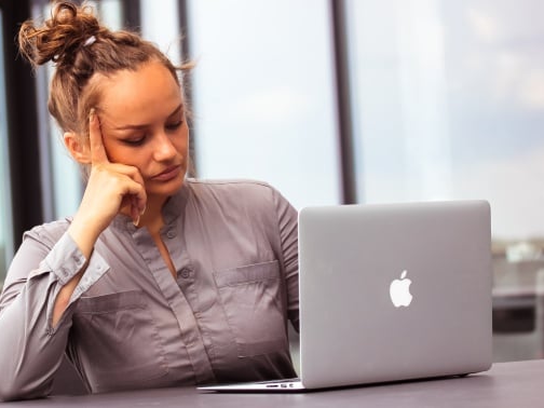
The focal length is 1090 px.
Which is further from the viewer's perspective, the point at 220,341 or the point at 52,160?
the point at 52,160

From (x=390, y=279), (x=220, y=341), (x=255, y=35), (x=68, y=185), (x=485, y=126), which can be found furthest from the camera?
(x=68, y=185)

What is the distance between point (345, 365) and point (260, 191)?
2.27ft

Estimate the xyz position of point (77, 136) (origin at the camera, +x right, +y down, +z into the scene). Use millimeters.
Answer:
(-382, -132, 2126)

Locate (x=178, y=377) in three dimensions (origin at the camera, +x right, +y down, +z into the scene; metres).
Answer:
(-0.18, 0.33, 2.05)

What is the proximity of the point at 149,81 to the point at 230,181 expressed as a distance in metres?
0.38

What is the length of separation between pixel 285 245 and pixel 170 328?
0.33m

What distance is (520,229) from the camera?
11.9 feet

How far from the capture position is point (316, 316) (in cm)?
166

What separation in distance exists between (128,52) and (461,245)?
759 mm

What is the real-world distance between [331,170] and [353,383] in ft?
9.28

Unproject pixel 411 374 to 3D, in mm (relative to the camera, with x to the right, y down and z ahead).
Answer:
(224, 273, 1755)

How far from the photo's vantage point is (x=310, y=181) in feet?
15.0

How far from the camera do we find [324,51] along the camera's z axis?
4529 millimetres

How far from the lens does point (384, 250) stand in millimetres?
1701

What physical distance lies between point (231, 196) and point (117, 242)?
29 centimetres

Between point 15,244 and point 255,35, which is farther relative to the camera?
point 15,244

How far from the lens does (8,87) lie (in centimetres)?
709

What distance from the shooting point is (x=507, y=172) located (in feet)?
12.1

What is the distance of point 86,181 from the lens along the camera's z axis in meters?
2.10

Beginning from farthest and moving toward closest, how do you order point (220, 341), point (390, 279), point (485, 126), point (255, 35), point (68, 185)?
point (68, 185), point (255, 35), point (485, 126), point (220, 341), point (390, 279)

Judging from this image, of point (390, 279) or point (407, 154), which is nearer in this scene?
point (390, 279)

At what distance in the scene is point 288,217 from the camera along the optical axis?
2285 millimetres
